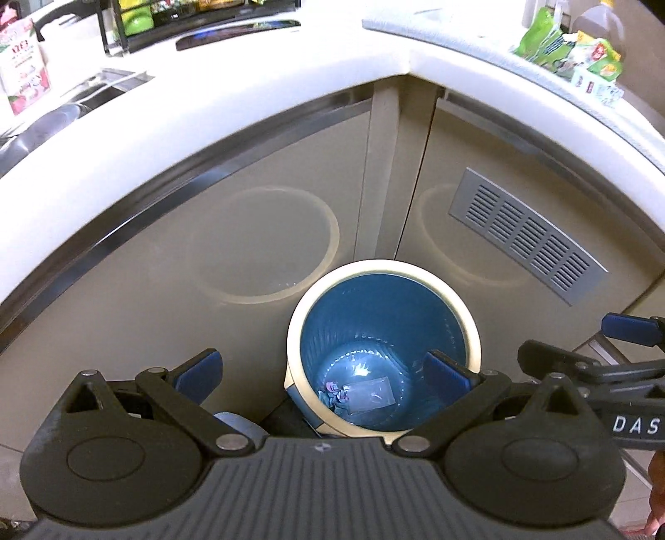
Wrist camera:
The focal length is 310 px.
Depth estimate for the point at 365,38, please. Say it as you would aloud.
Twenty-seven centimetres
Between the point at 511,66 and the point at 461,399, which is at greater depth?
The point at 511,66
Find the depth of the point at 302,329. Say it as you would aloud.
Forty-four centimetres
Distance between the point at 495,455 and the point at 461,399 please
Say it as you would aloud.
Three centimetres
